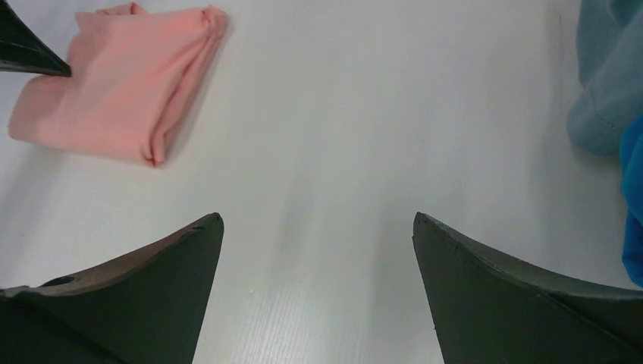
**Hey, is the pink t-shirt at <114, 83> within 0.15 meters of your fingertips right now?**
Nope.

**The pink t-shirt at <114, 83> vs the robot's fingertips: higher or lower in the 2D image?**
Higher.

